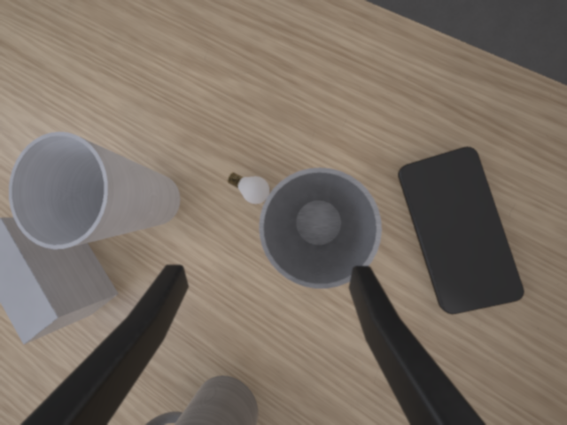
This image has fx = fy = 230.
Question: Whether the cup near column 320, row 227 is to the gripper's right.
Answer: yes

Question: Whether the block is to the gripper's right.
Answer: no

Question: Whether the cup near column 75, row 190 is to the gripper's right.
Answer: no

Question: Whether the phone is to the gripper's right.
Answer: yes

